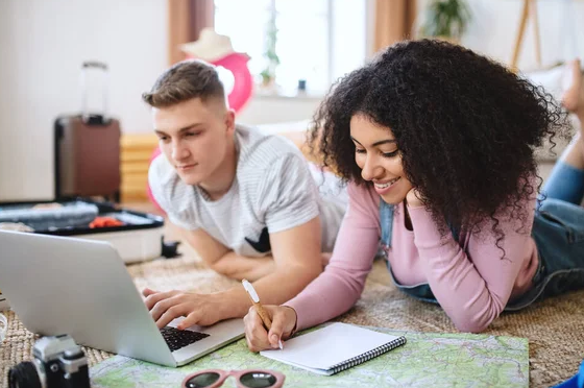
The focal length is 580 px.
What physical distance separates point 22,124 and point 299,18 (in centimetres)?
219

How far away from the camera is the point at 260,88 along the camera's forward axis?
4.35 m

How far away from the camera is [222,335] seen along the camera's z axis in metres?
0.98

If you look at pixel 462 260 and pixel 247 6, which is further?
pixel 247 6

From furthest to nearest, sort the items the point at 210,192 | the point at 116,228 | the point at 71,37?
the point at 71,37
the point at 116,228
the point at 210,192

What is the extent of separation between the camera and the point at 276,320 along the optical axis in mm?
922

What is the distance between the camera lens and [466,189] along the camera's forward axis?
3.10ft

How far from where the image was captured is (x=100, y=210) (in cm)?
211

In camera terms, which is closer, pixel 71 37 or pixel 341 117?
pixel 341 117

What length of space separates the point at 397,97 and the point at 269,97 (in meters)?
3.46

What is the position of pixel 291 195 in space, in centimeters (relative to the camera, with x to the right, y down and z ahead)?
(0, 0, 133)

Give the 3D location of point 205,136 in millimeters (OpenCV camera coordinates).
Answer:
(-195, -131, 1305)

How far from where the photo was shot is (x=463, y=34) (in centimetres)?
418

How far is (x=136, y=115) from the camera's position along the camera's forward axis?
3.99 metres

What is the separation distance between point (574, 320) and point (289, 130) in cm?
152

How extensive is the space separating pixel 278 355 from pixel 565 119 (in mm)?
683

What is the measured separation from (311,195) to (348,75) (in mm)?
372

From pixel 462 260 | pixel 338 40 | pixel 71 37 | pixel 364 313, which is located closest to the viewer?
pixel 462 260

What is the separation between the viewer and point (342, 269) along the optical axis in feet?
3.85

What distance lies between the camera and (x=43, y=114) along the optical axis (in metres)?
3.72

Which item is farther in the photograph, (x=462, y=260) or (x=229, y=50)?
(x=229, y=50)

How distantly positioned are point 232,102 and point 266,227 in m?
1.26

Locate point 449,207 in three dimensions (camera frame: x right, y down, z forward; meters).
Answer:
(0.26, 0.02, 0.95)
